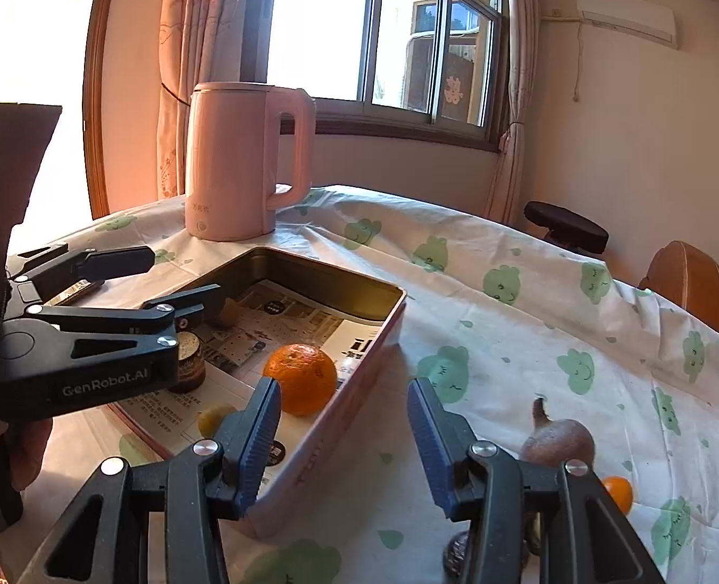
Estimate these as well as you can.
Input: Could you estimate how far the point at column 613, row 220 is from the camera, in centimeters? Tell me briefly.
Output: The point at column 613, row 220 sits about 174.9 cm away.
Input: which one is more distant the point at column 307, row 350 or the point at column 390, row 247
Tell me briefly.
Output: The point at column 390, row 247, by depth.
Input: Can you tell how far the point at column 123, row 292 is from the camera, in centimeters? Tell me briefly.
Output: Estimated at 27.8 cm.
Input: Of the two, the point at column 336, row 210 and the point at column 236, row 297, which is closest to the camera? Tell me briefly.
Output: Should be the point at column 236, row 297.
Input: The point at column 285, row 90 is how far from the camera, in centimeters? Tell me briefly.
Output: Somewhere near 33.8 cm.
